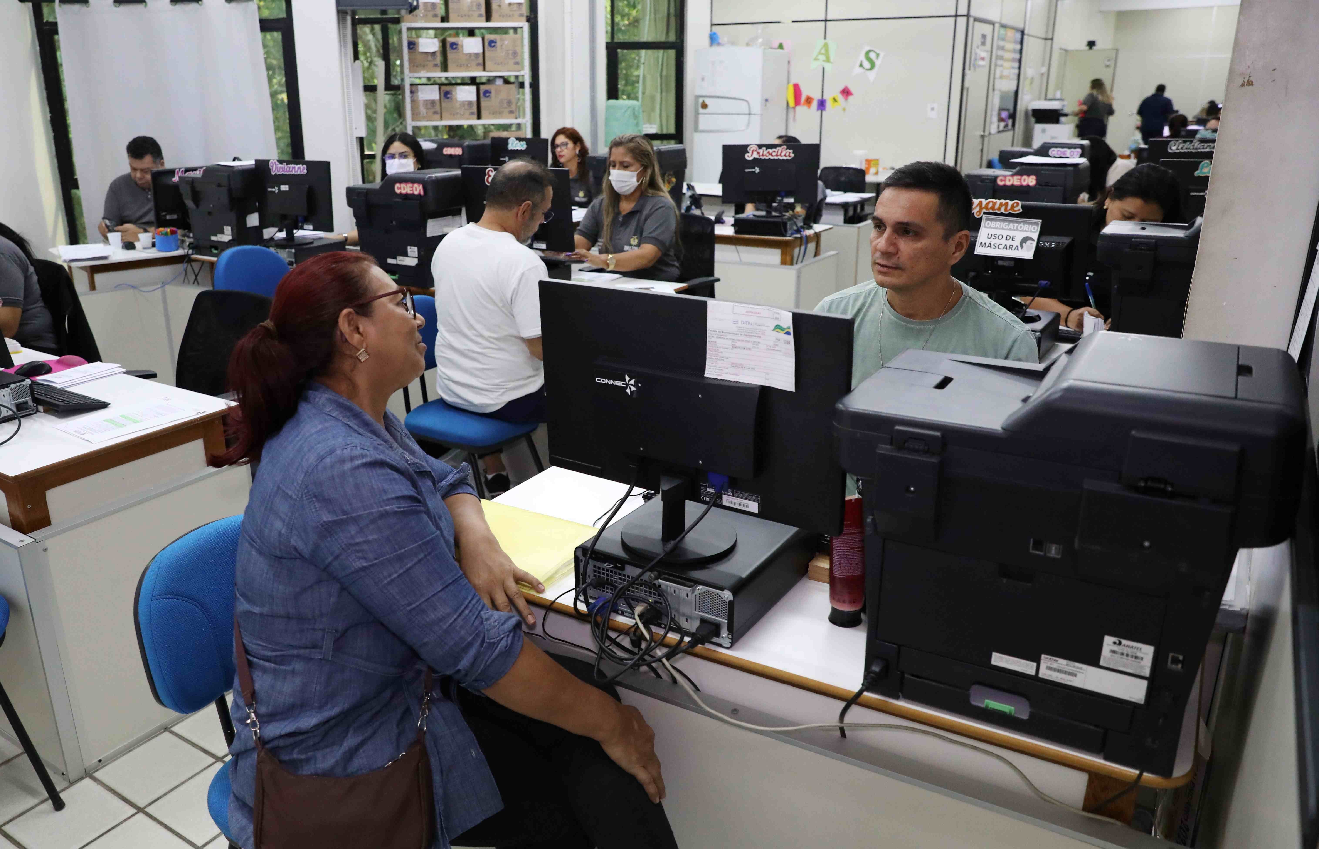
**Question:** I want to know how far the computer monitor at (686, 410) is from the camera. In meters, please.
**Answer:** 1.85 metres

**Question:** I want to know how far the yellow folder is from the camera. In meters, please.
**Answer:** 2.14 metres

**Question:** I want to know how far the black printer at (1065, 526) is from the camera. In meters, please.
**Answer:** 1.50 metres

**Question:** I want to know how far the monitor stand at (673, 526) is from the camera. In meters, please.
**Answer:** 1.93 metres

